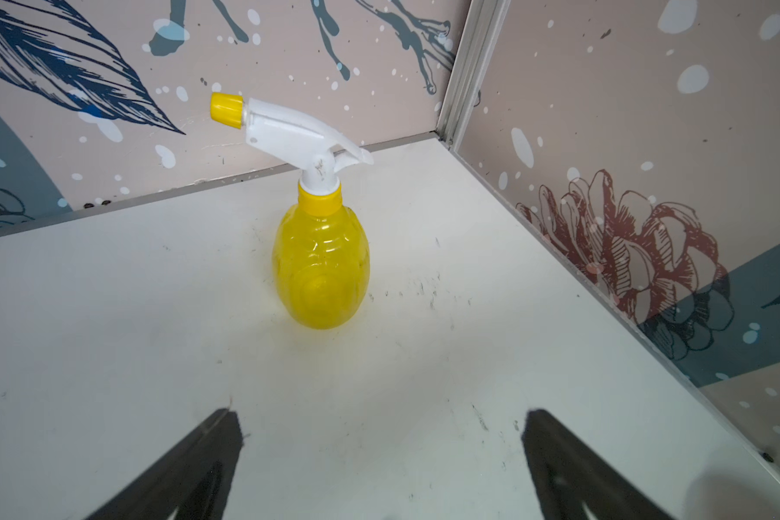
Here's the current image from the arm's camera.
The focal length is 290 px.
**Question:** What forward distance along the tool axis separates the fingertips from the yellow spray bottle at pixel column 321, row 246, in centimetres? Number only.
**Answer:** 13.4

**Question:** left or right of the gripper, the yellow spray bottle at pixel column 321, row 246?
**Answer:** left

